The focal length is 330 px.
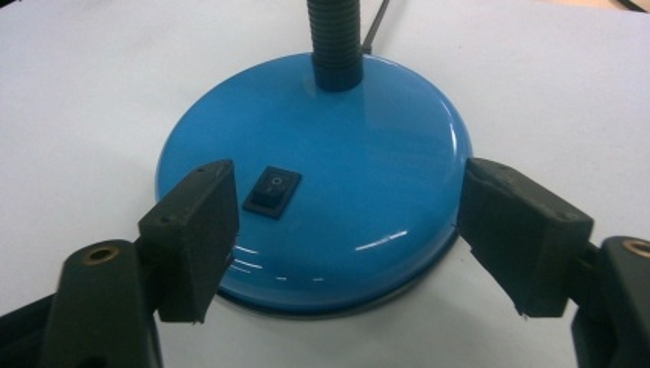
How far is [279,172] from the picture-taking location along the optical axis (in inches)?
5.13

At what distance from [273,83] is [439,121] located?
0.082 m

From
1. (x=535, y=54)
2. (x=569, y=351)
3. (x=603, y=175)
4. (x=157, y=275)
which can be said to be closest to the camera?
(x=157, y=275)

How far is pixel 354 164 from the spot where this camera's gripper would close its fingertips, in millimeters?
24

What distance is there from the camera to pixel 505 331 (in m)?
0.112

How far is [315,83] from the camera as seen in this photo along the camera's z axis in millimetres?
164

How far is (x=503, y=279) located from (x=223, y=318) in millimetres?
96

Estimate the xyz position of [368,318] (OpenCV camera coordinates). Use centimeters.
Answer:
(1.6, 4.8, 11.9)

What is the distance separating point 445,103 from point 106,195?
0.167m

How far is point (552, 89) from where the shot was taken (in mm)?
184

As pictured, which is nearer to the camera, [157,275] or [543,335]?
[157,275]

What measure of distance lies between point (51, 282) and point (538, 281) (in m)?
0.175

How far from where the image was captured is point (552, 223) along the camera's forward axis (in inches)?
2.71

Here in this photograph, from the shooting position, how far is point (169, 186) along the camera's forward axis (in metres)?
0.133

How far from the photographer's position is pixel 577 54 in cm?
20.1

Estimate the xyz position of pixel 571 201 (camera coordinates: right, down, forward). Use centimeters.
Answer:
(10.5, 0.8, 14.0)

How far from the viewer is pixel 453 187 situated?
12.5cm

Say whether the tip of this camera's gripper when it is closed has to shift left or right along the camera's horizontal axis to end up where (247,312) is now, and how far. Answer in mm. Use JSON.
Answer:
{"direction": "left", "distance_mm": 38}

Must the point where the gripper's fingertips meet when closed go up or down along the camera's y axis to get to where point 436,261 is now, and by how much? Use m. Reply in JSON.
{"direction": "down", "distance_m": 0.023}

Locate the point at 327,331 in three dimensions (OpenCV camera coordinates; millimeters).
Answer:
(1, 53, 118)

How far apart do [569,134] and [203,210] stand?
175 mm

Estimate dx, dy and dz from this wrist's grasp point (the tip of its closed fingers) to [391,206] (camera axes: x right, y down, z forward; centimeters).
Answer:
(1.5, 0.2, 0.7)

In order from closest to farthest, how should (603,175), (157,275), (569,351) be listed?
(157,275) < (569,351) < (603,175)

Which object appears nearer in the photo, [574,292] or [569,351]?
[574,292]

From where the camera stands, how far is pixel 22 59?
261 mm

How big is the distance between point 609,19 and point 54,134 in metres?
0.359
